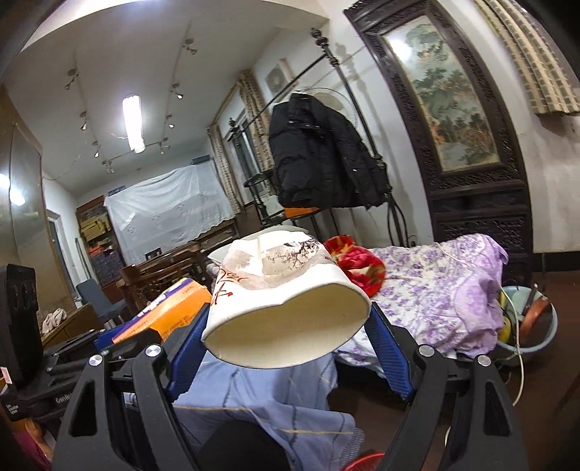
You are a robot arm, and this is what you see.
Operator: Tell me the distance from the viewpoint to the surface at (x=164, y=83). I need it in m. Number only.
Robot: 1.51
Operator: what depth is the surface at (x=203, y=231) at
I need it in m. Number only.
Robot: 3.44
Operator: Which object lies further away from the lens, the surface at (x=143, y=185) or the surface at (x=218, y=75)?
Robot: surface at (x=143, y=185)
Operator: The surface at (x=185, y=224) is how far from the camera? I need it in m. Number only.
Robot: 3.30
Operator: Where along the depth axis is the surface at (x=147, y=170), counting from the camera? I need it in m. Number only.
Robot: 3.05
Operator: Not the pixel distance, the real one: how far is the surface at (x=143, y=185) from the surface at (x=147, y=170)? I need it in m. Number only.
Robot: 0.34
Operator: How far does the surface at (x=134, y=197) lie from the point of view of this shot? I need it in m. Number only.
Robot: 2.85
